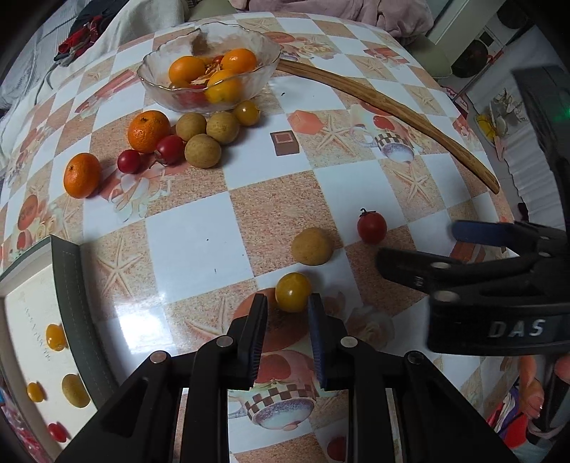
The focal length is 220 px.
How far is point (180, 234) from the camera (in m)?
0.138
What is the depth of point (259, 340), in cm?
8.9
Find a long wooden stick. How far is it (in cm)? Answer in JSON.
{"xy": [378, 100], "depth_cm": 18.9}
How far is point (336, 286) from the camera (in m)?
0.147
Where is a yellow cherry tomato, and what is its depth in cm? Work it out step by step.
Position in the image: (294, 288)
Opposite edges: (293, 272), (293, 312)
Span in the image = 312 − 272 = 40 px
Actual span ≈ 2.4 cm
Distance from the camera = focal length × actual span / span in the image = 220 × 2.4 / 40 = 13.2 cm
